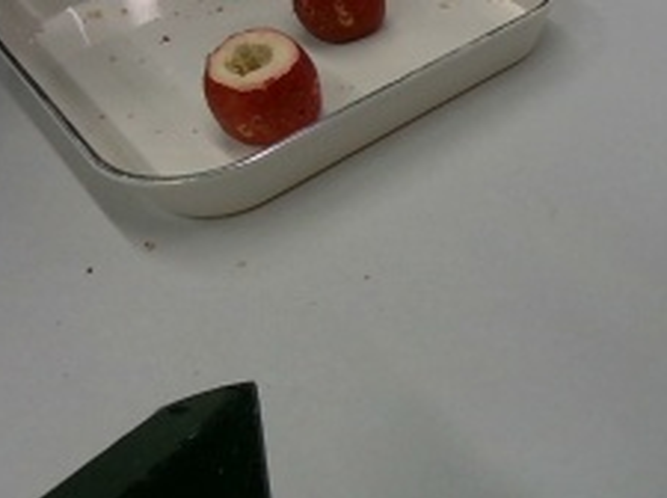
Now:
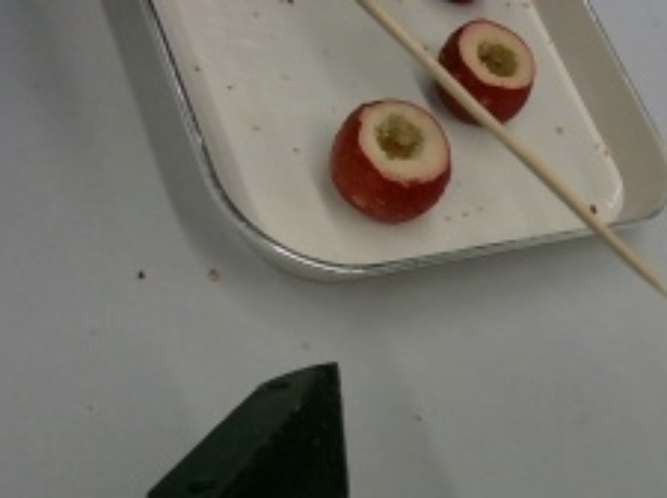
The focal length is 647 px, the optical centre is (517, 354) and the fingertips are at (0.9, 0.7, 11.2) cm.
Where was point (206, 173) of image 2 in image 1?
[81, 148]
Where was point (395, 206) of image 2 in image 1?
[270, 113]
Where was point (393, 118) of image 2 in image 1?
[239, 48]
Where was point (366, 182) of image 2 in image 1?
[233, 106]
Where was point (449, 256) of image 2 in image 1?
[339, 114]
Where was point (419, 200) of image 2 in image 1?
[291, 98]
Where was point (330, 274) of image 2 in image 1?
[222, 184]
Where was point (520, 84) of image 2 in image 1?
out of view
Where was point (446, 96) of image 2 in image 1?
[307, 26]
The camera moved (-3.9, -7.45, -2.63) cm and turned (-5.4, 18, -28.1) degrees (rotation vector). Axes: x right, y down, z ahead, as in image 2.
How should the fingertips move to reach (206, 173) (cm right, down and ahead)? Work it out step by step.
In image 1: (81, 148)
Lens distortion: small
Corrected for the turn = (81, 148) rotated by (5.4, -18, 28.1) degrees = (-91, -308)
Parallax in y = -308 − 173 = -481 px
Pixels from centre = -308 − 354 = -662 px
Depth = (focal length × move down − pixels from centre × move ahead) ÷ parallax = (647 × (-7.45) − (-662) × (-2.63)) ÷ (-481) = (-4820.15 − 1741.06) ÷ (-481) = -6561.21 ÷ (-481) = 13.6 cm
Right of the camera = (x − centre x) × depth ÷ focal length = (206 − 517) × 13.6 ÷ 647 = -6.5 cm
Down from the camera = (y − centre y) × depth ÷ focal length = (173 − 354) × 13.6 ÷ 647 = -3.8 cm
Offset = (right, down, depth) − fingertips = (-6.5, -3.8, 13.6) − (0.9, 0.7, 11.2) = (-7.4, -4.5, 2.4) cm
Is that point where the fingertips would close? no
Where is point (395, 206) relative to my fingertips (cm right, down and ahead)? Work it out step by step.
In image 1: (270, 113)
Lens distortion: small
Corrected for the turn = (270, 113) rotated by (5.4, -18, 28.1) degrees = (190, -168)
Parallax in y = -168 − 206 = -374 px
Pixels from centre = -168 − 354 = -522 px
Depth = (focal length × move down − pixels from centre × move ahead) ÷ parallax = (647 × (-7.45) − (-522) × (-2.63)) ÷ (-374) = (-4820.15 − 1372.86) ÷ (-374) = -6193.01 ÷ (-374) = 16.6 cm
Right of the camera = (x − centre x) × depth ÷ focal length = (395 − 517) × 16.6 ÷ 647 = -3.1 cm
Down from the camera = (y − centre y) × depth ÷ focal length = (206 − 354) × 16.6 ÷ 647 = -3.8 cm
Offset = (right, down, depth) − fingertips = (-3.1, -3.8, 16.6) − (0.9, 0.7, 11.2) = (-4.0, -4.5, 5.4) cm
Is that point where the fingertips would close? no
